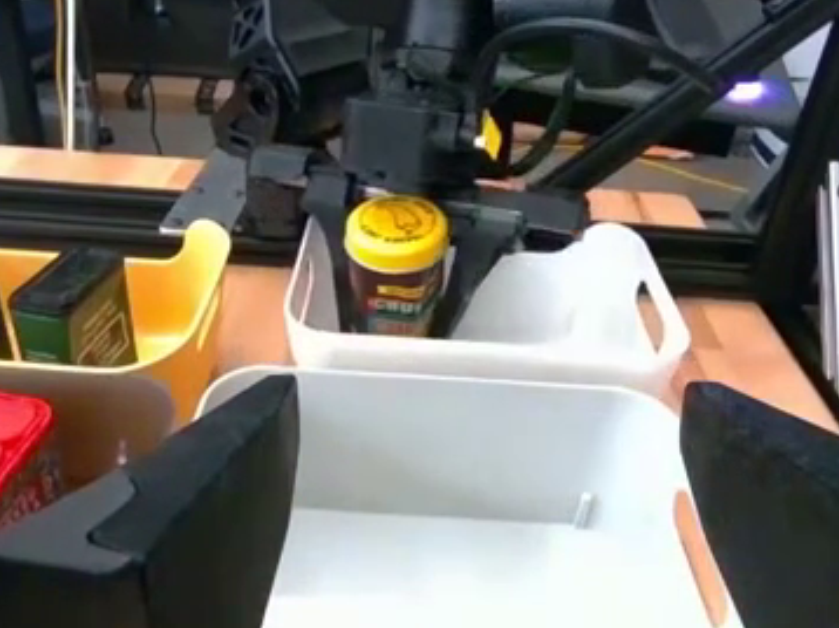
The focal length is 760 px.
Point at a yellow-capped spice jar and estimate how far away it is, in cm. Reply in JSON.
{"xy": [399, 226], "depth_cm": 35.9}
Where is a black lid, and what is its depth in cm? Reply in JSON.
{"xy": [80, 268], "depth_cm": 37.1}
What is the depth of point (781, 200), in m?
0.518
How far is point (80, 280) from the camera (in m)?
0.364
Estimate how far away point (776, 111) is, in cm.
73.9
